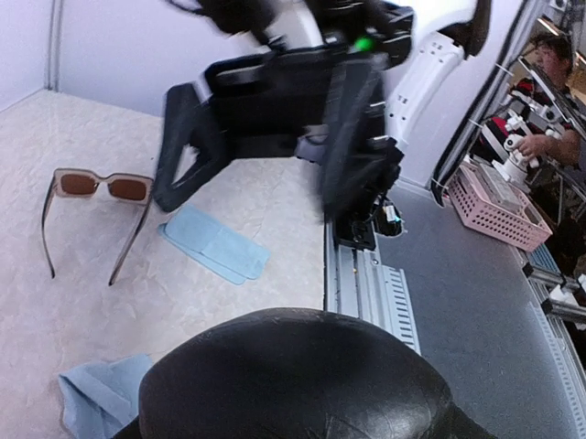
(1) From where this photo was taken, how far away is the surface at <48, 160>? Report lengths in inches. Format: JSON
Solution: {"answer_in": 16.1}
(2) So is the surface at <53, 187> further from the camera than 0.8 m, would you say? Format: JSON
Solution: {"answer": false}
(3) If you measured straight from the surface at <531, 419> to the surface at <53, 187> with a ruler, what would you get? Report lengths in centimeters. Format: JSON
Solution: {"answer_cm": 74.8}
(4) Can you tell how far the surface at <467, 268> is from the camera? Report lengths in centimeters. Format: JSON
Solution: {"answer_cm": 54.9}
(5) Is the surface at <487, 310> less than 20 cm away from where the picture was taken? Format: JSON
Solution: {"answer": false}
